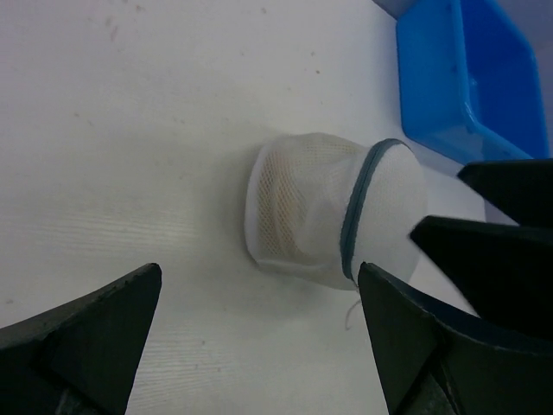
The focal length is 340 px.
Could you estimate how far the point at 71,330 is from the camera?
0.266 ft

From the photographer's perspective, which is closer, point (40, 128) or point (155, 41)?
point (40, 128)

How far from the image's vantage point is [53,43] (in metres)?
0.277

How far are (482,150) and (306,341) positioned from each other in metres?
0.480

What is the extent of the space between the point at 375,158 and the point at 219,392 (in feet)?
0.853

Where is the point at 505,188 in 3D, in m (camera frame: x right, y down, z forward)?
(0.133, -0.013, 0.199)

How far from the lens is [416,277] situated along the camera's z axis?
559 mm

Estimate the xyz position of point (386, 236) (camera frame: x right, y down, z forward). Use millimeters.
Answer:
(86, 22, 278)

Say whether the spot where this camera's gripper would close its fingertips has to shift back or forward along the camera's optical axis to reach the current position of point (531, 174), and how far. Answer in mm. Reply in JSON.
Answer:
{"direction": "forward", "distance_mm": 41}

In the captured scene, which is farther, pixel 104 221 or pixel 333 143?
pixel 333 143

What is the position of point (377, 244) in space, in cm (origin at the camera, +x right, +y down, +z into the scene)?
(7.7, 2.8, 27.3)

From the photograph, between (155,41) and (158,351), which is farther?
(155,41)

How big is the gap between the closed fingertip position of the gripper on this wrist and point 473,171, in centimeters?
14.8

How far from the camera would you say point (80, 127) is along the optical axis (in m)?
0.281

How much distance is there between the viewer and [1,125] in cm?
24.8

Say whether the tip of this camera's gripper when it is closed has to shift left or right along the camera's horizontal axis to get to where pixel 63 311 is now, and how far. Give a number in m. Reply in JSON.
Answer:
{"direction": "left", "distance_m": 0.051}

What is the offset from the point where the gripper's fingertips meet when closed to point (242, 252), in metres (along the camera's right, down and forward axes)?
(-0.034, 0.021, 0.212)

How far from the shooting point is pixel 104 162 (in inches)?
11.32

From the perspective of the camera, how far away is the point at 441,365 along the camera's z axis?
77 millimetres

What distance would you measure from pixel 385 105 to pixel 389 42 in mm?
136

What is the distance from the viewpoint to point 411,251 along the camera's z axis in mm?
303

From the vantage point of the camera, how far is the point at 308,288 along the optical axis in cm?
40.9

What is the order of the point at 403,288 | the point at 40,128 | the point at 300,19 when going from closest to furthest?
the point at 403,288
the point at 40,128
the point at 300,19

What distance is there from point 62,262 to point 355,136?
409mm

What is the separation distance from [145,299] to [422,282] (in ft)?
1.753

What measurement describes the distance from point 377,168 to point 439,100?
0.343 m

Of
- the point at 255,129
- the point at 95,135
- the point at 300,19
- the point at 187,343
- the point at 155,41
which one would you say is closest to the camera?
the point at 95,135
